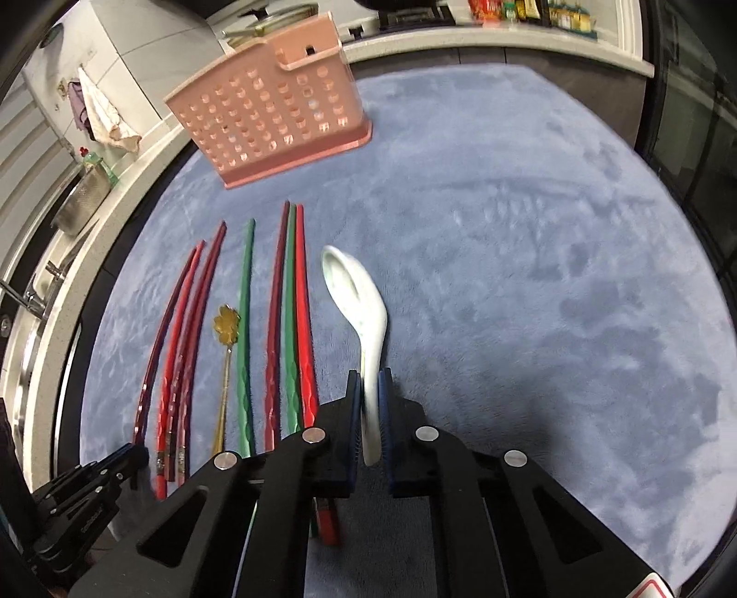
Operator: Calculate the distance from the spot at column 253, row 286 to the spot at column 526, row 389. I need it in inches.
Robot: 7.4 inches
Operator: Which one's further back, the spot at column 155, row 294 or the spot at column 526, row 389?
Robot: The spot at column 155, row 294
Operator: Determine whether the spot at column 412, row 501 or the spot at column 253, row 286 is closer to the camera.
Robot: The spot at column 412, row 501
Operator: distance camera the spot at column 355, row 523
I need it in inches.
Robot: 4.3 inches
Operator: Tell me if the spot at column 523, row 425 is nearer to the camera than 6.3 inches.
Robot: Yes
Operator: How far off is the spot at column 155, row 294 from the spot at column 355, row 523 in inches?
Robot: 11.4 inches
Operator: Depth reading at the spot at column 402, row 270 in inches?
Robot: 6.6 inches
